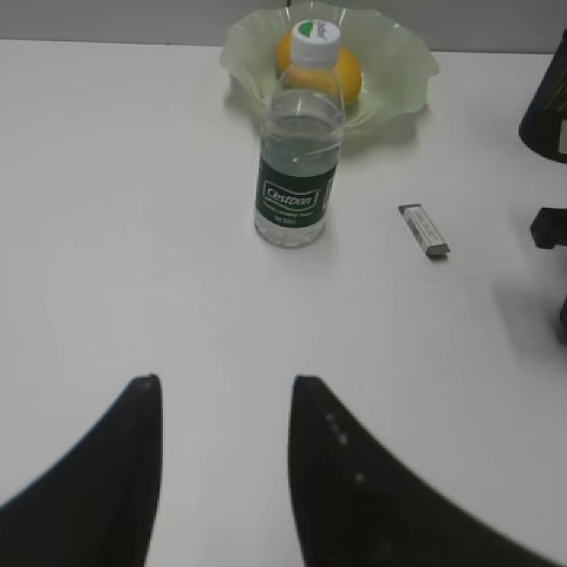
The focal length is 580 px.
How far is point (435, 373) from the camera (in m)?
0.402
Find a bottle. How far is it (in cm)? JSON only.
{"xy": [300, 155], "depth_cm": 40.7}
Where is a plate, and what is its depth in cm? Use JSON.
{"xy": [401, 71], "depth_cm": 60.4}
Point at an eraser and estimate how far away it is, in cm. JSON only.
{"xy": [424, 230], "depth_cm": 48.0}
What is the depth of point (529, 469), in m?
0.358
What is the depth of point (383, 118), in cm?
54.4
